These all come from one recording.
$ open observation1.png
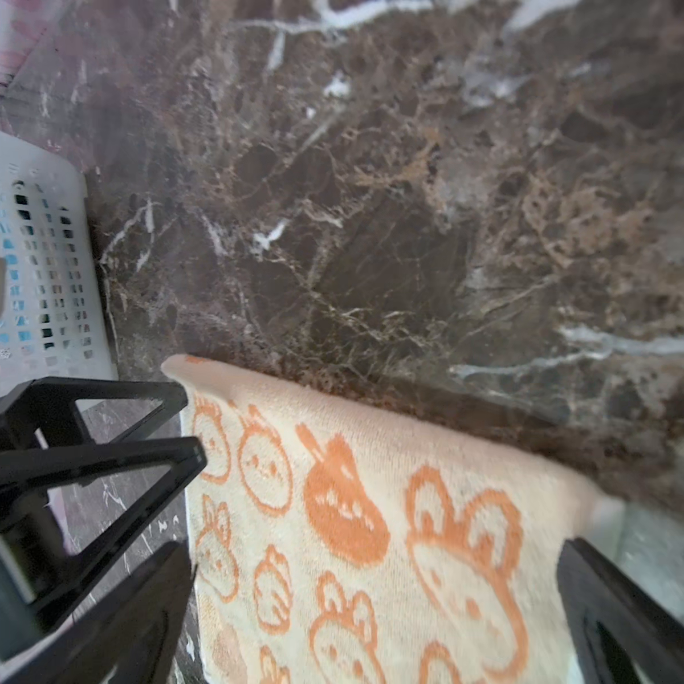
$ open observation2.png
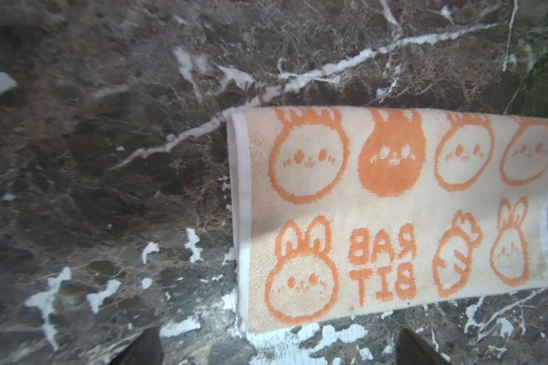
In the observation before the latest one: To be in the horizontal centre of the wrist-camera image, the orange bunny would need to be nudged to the left.
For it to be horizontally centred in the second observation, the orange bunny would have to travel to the left.
